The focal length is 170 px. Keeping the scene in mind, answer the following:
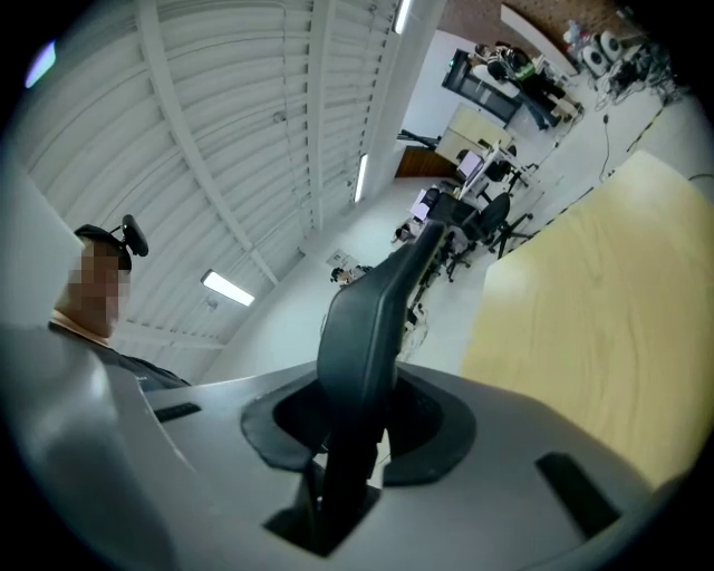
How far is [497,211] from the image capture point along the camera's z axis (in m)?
1.285

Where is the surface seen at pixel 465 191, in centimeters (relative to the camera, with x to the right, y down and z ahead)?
(134.7, -111.5, 176.6)

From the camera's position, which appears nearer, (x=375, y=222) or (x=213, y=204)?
(x=213, y=204)

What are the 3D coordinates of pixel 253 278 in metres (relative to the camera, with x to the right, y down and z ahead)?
(-1.935, -0.031, 2.830)

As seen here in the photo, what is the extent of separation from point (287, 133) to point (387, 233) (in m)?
3.079

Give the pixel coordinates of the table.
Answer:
[602,301]

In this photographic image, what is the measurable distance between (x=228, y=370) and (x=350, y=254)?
361.6cm

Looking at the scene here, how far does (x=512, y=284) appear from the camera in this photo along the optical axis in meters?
0.382

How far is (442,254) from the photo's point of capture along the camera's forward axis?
2.599 meters

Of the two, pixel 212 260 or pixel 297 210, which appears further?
pixel 297 210

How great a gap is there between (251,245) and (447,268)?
315.5 cm

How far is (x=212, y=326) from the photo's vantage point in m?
2.356

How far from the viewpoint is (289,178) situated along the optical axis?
7.075 feet

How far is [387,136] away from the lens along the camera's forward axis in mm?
3128

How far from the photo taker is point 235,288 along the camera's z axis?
6.423 feet

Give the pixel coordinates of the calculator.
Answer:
(362, 323)

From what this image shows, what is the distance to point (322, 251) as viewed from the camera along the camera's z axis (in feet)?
12.287

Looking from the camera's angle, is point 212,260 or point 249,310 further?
point 249,310

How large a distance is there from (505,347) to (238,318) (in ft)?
12.375
